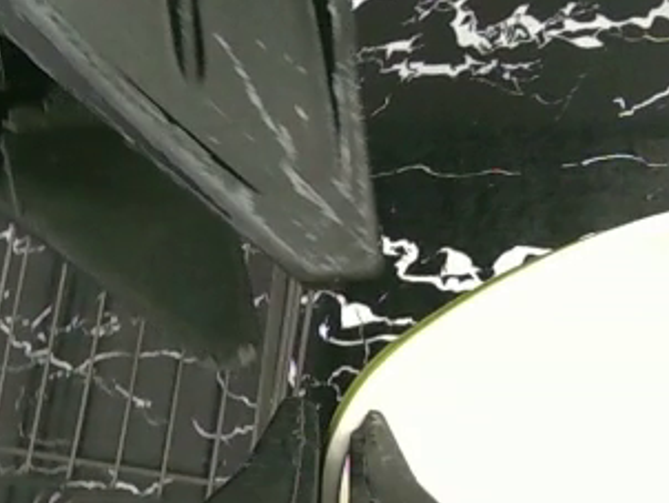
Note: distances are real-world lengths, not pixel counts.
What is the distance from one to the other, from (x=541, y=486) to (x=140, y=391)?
39.9cm

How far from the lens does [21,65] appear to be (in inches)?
8.26

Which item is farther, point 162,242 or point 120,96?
point 162,242

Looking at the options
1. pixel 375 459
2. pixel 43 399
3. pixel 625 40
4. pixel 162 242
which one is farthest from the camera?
pixel 43 399

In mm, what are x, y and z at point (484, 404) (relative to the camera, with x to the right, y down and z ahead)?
(23, 24, 134)

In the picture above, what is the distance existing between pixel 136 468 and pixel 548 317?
15.90 inches

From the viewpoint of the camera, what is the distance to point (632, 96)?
0.451 metres

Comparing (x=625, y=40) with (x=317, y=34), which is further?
(x=625, y=40)

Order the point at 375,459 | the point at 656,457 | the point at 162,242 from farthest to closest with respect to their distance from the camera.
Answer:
the point at 162,242 → the point at 656,457 → the point at 375,459

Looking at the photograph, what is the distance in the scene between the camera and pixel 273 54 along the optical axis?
12.6cm

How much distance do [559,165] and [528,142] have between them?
0.021 metres

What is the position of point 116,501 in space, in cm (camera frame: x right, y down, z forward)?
(-12.6, 14.5, 49.2)

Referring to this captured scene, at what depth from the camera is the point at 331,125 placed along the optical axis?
0.414 ft

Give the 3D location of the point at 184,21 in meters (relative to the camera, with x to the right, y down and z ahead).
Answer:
(-0.021, -0.032, 0.123)

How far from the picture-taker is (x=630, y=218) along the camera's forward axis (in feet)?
1.426

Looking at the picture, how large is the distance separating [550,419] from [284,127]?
0.206 ft

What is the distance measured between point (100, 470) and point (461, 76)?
1.008ft

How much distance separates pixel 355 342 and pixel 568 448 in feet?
1.083

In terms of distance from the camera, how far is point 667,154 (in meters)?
0.437

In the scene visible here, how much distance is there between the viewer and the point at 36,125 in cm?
21.0

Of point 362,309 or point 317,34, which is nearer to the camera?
point 317,34

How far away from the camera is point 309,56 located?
12.8cm

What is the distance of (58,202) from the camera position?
20.6 centimetres
